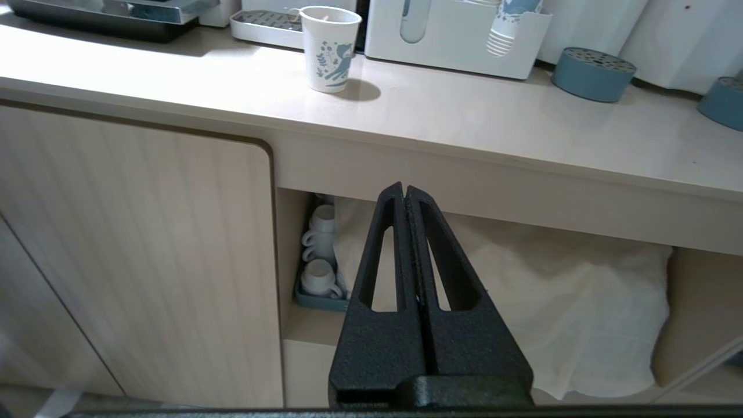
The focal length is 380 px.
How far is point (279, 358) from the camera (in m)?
0.78
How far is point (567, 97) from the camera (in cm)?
61.5
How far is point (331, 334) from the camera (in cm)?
78.2
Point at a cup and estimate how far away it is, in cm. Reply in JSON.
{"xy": [318, 276], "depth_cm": 79.3}
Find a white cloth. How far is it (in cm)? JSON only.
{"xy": [573, 283], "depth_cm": 73.1}
